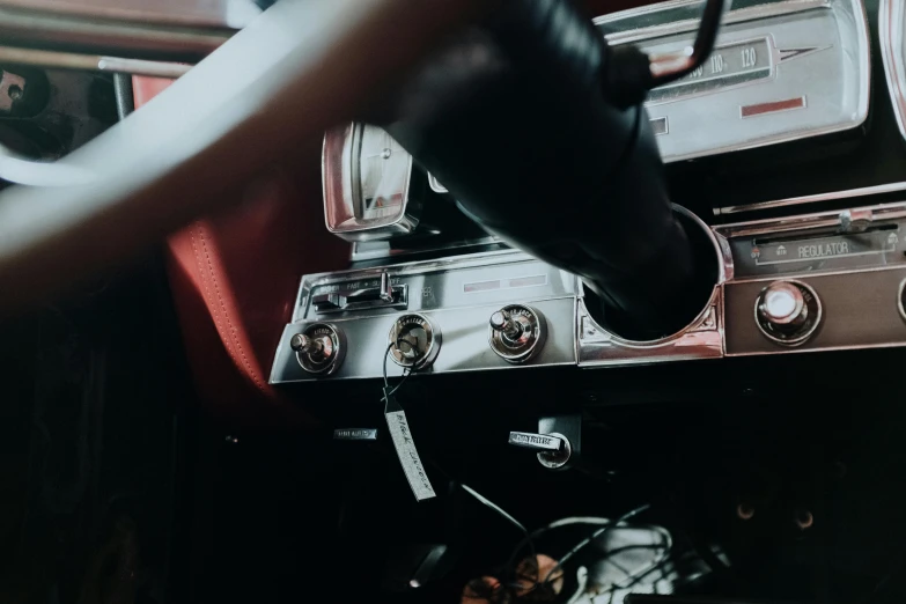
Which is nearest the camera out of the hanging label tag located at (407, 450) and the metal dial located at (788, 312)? metal dial
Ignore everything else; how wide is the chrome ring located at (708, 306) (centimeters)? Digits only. 9.9
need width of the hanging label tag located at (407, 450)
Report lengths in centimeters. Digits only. 1.4
